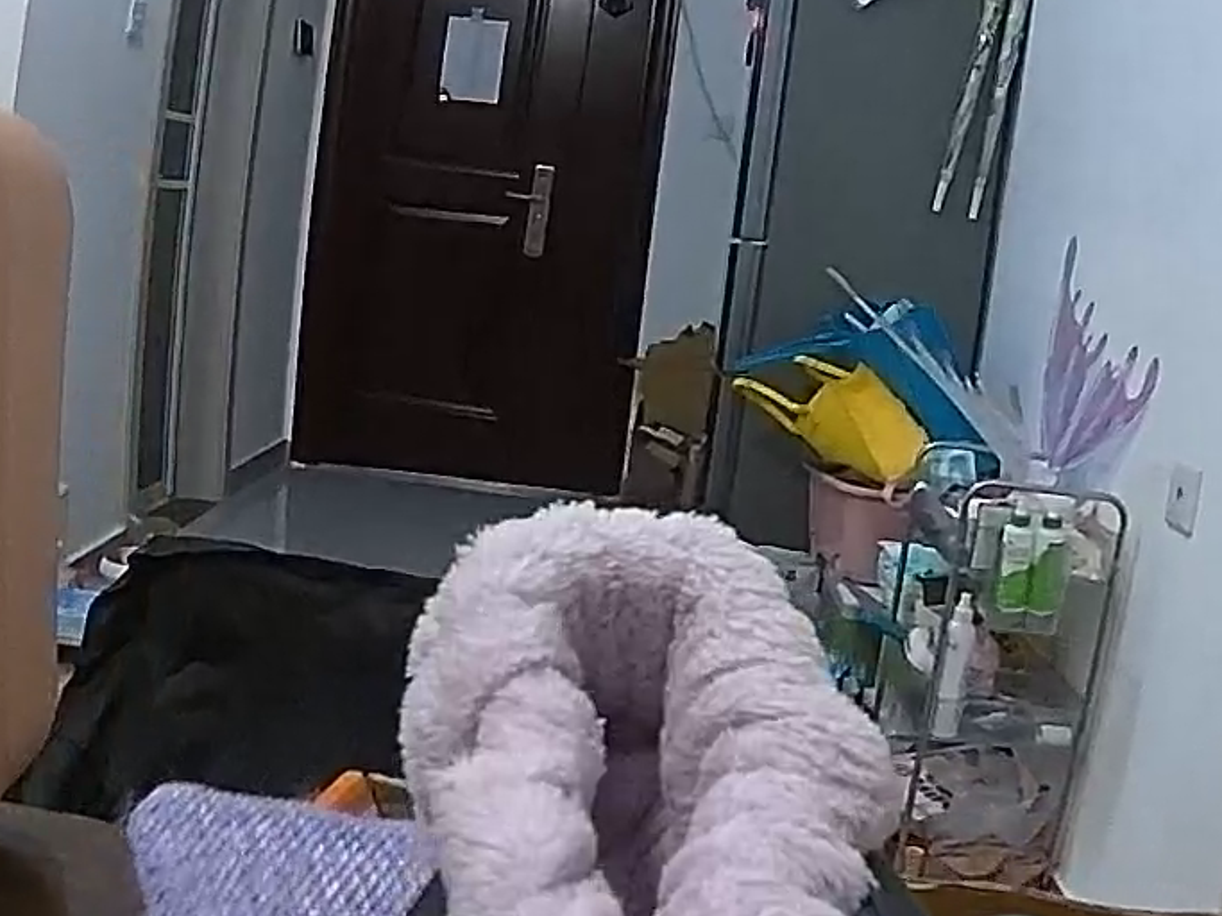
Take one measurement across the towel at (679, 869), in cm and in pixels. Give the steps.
Real size ≈ 4.0 cm
Edges: (441, 869), (868, 869)
Apparent size = 868 - 441 = 427 px
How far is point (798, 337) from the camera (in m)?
2.83
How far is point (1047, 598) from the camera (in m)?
1.77
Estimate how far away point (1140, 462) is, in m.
1.84
